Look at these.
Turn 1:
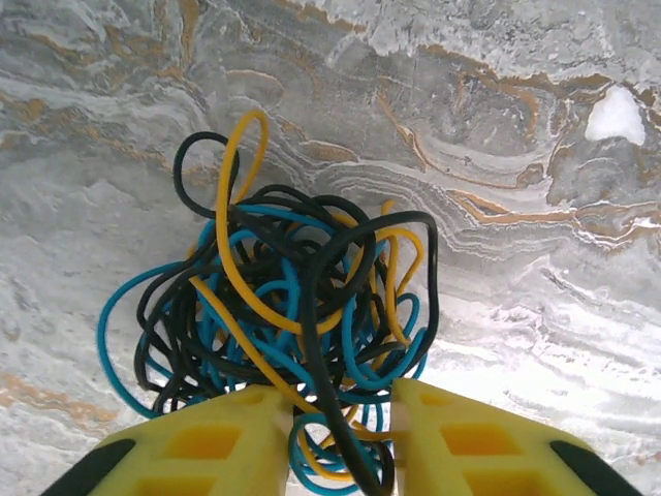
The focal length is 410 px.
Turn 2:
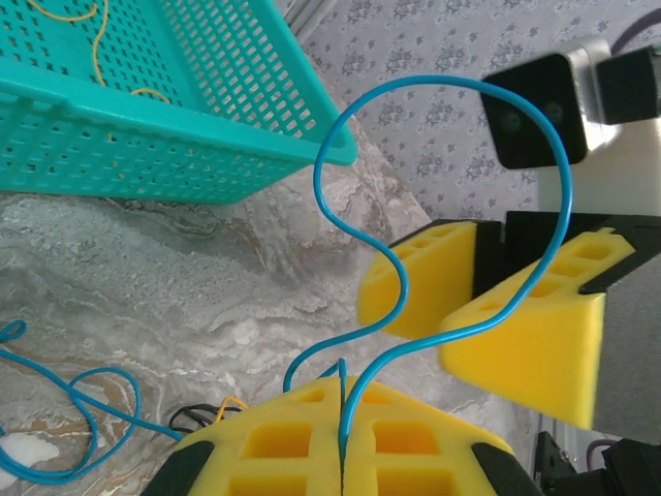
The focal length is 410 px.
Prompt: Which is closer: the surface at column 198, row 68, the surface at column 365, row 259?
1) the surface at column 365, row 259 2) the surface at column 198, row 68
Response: 2

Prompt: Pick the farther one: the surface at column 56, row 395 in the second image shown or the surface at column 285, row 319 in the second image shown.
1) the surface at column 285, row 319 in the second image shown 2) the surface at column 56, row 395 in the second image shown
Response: 1

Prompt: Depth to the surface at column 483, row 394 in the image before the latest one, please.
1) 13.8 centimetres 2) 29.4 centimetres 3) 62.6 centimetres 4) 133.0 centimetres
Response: 1

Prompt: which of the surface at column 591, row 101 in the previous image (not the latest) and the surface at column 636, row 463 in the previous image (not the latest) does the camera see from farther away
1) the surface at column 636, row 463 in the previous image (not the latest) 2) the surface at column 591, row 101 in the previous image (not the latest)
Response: 1

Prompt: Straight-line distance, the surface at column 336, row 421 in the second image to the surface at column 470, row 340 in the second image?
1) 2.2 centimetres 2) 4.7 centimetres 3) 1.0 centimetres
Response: 2

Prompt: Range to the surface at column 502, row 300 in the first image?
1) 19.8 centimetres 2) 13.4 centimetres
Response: 2

